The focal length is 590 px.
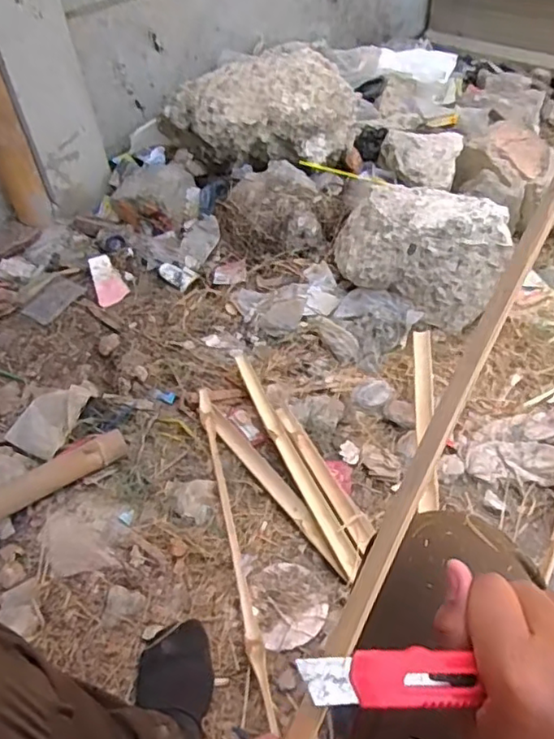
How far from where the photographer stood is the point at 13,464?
1003 mm

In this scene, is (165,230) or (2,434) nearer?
(2,434)

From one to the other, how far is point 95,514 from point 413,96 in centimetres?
136.2

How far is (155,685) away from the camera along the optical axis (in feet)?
2.464

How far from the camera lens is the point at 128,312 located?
126.5 centimetres

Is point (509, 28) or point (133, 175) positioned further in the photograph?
point (509, 28)

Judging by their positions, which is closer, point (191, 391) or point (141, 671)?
point (141, 671)

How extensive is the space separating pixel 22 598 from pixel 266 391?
1.650ft

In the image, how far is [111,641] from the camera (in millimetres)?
818

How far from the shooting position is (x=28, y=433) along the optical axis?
40.58 inches

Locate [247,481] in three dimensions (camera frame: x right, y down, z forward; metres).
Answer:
(-0.049, 0.186, 0.984)

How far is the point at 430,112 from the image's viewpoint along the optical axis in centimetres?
160.1

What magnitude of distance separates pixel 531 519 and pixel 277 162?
0.942 metres

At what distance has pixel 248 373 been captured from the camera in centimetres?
109.0

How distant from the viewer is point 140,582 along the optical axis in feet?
2.862

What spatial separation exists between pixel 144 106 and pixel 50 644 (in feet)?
4.225

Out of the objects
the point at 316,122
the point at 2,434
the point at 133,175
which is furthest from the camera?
the point at 133,175

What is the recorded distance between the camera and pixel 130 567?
2.901 ft

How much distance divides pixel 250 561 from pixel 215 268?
0.698 metres

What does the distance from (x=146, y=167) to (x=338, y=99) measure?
1.700 ft

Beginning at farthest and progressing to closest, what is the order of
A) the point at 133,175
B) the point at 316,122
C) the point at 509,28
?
the point at 509,28 → the point at 133,175 → the point at 316,122

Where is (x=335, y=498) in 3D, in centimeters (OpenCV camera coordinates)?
(9.4, 20.5, 94.2)

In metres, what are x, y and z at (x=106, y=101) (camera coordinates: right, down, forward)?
(-0.416, -0.651, 1.437)
